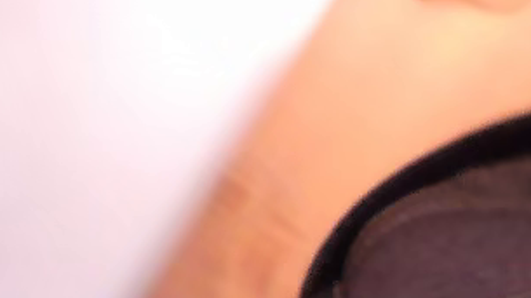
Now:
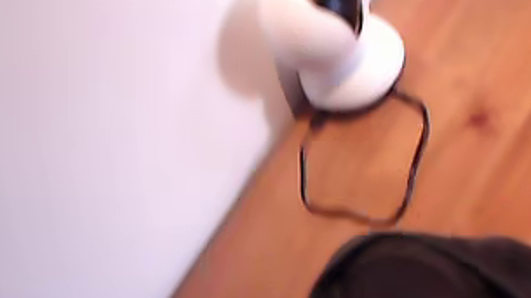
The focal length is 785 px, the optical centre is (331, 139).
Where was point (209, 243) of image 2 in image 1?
[304, 40]
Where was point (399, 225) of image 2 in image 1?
[526, 2]
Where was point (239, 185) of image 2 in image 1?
out of view
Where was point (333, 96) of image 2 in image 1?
out of view
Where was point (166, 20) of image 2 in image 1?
out of view
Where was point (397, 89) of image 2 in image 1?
out of view
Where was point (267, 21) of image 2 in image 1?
out of view
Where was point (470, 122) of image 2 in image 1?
out of view
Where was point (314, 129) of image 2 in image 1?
out of view
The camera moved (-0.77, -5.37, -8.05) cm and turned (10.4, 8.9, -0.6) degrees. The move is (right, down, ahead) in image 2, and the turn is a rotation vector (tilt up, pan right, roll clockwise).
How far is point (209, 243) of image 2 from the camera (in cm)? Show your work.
Same point in image 1: (304, 40)
Lens distortion: small
Without the rotation = (304, 40) rotated by (-10.4, -8.9, 0.6) degrees = (181, 182)
Shift in y = 182 − 243 = -61 px
Pixels from centre = 182 − 139 = 43 px
Depth = (focal length × move down − pixels from centre × move ahead) / shift = (785 × (-5.37) − 43 × (-8.05)) / (-61) = (-4215.45 − (-346.15)) / (-61) = -3869.3 / (-61) = 63.4 cm
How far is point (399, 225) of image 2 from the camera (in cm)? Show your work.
Same point in image 1: (526, 2)
Lens distortion: small
Without the rotation = (526, 2) rotated by (-10.4, -8.9, 0.6) degrees = (399, 149)
Shift in y = 149 − 225 = -76 px
Pixels from centre = 149 − 139 = 10 px
Depth = (focal length × move down − pixels from centre × move ahead) / shift = (785 × (-5.37) − 10 × (-8.05)) / (-76) = (-4215.45 − (-80.5)) / (-76) = -4134.95 / (-76) = 54.4 cm
